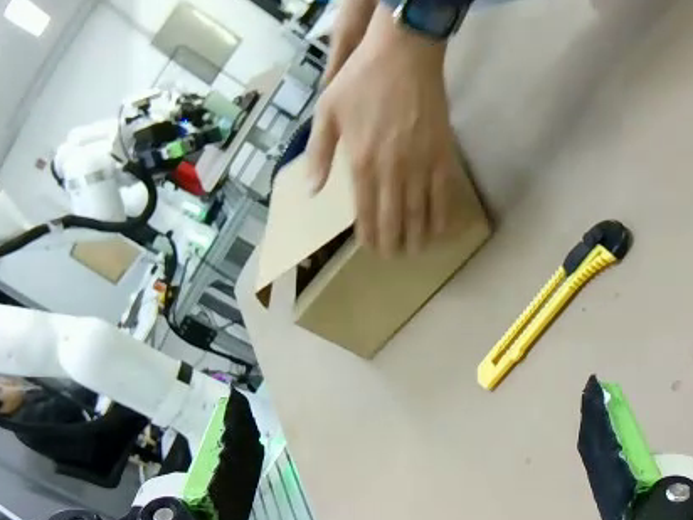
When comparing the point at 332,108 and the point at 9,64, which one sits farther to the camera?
the point at 9,64

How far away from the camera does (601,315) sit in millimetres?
359

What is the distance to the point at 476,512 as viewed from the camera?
36.6 cm

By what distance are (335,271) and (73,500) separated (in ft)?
13.078

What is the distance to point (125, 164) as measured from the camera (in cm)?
103.6

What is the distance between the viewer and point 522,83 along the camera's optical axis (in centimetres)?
59.9

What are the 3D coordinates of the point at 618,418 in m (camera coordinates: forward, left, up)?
(0.114, -0.055, -0.033)

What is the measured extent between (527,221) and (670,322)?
187mm

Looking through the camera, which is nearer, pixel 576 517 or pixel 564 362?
pixel 576 517

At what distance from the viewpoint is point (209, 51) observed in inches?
224.83

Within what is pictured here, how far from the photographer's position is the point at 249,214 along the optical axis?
8.073ft

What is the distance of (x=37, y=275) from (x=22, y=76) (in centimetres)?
186.9

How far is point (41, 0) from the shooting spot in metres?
3.934

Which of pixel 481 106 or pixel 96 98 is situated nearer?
pixel 481 106

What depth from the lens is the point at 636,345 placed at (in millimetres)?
322

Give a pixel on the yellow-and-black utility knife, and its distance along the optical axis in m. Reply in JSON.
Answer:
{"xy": [550, 303], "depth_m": 0.390}

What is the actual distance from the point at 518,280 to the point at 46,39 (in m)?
5.333

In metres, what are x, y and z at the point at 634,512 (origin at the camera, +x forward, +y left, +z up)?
(0.095, -0.050, -0.046)
